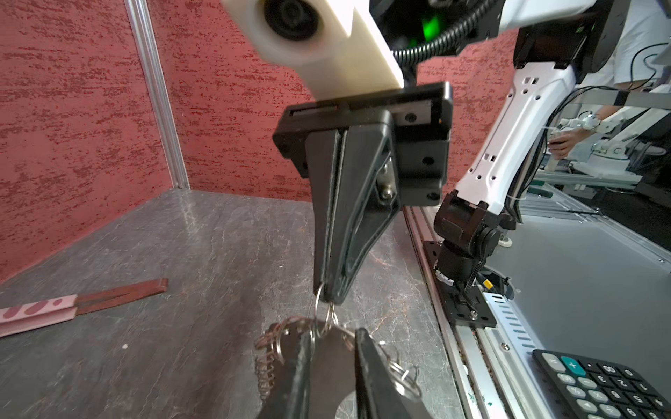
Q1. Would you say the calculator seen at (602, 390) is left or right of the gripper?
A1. right

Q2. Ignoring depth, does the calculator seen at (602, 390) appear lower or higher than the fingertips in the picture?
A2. lower

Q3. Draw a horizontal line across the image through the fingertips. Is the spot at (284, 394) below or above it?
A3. below

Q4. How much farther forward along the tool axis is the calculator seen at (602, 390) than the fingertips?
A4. 8.8 cm

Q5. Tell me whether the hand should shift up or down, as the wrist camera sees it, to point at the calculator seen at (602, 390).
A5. down

